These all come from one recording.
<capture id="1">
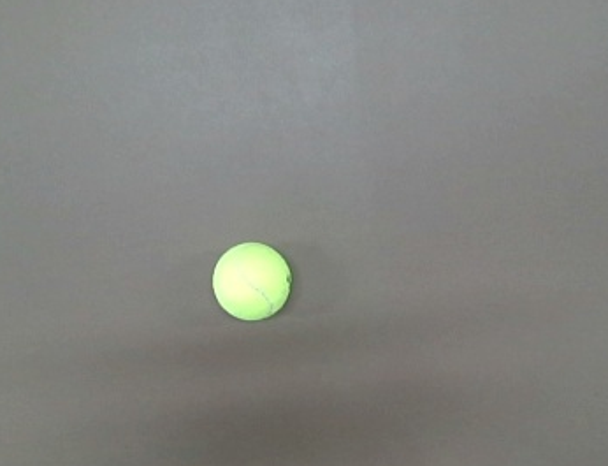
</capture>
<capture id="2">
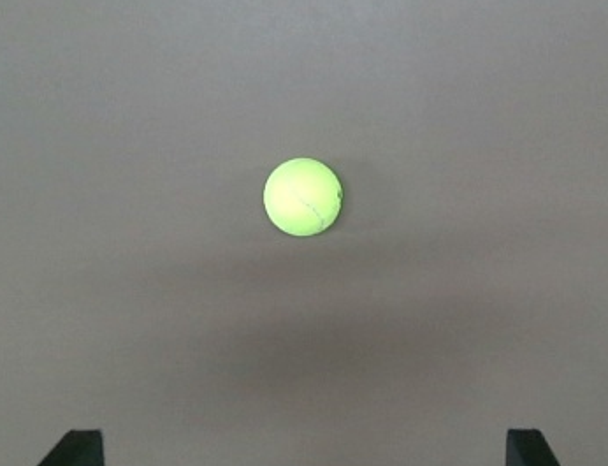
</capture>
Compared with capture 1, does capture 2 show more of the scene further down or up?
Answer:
down
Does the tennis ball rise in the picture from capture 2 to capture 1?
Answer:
no
